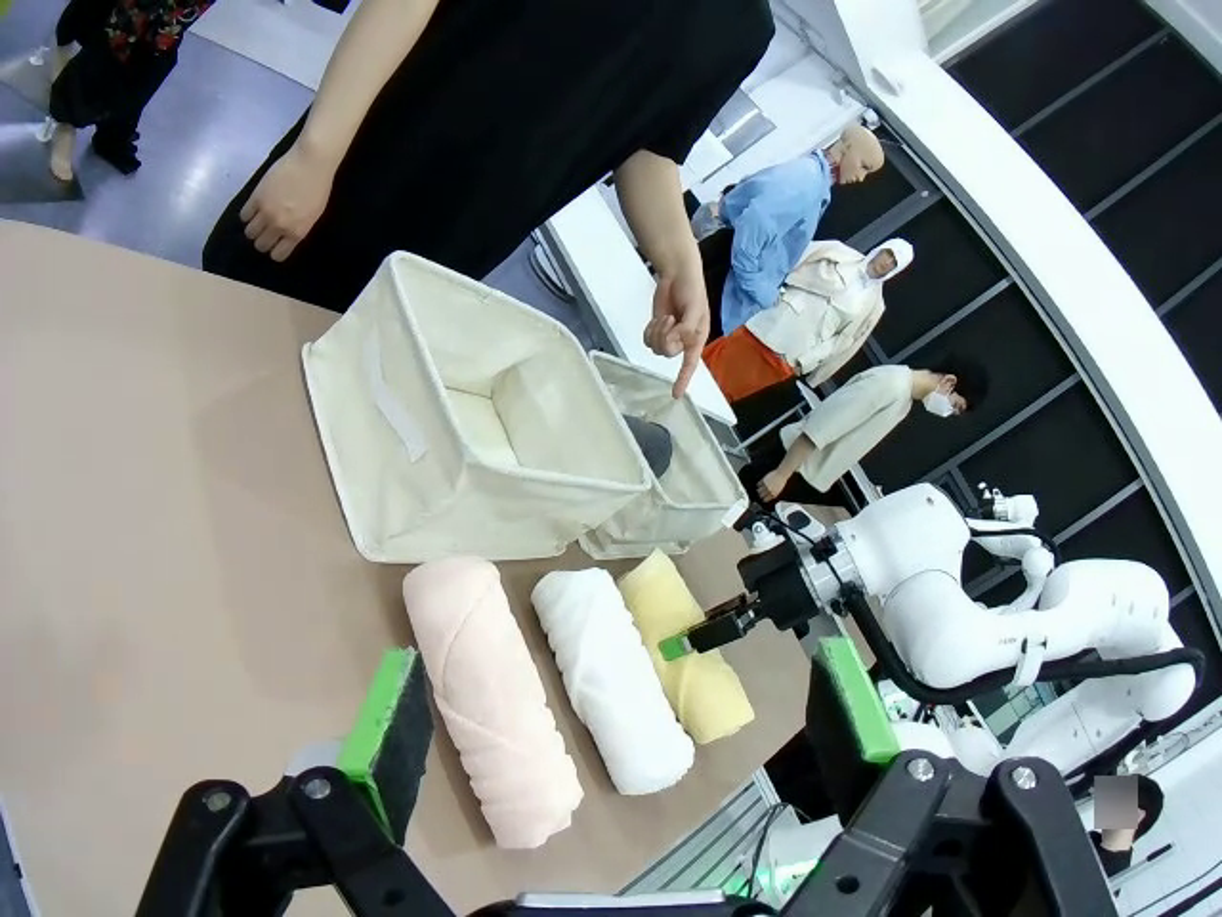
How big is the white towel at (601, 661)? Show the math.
True size ≈ 21.3 cm
Edges: (558, 572), (663, 788)
Size in the image = √((663 − 558)² + (788 − 572)²) = 240 px
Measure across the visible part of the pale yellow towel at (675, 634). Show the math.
True size ≈ 20.9 cm
Edges: (640, 563), (727, 736)
Size in the image = √((727 − 640)² + (736 − 563)²) = 194 px
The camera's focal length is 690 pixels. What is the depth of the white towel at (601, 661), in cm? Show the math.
Distance = focal length × true size ÷ size in the image = 690 × 21.3 ÷ 240 = 61.2 cm
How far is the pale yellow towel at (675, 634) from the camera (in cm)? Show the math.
Distance = focal length × true size ÷ size in the image = 690 × 20.9 ÷ 194 = 74.3 cm
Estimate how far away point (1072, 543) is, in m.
3.577
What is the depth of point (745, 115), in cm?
363.7
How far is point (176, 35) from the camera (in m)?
1.068
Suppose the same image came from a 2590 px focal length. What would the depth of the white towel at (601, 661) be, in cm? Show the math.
Distance = focal length × true size ÷ size in the image = 2590 × 21.3 ÷ 240 = 229.9 cm
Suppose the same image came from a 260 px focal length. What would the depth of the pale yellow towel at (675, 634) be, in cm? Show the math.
Distance = focal length × true size ÷ size in the image = 260 × 20.9 ÷ 194 = 28.0 cm
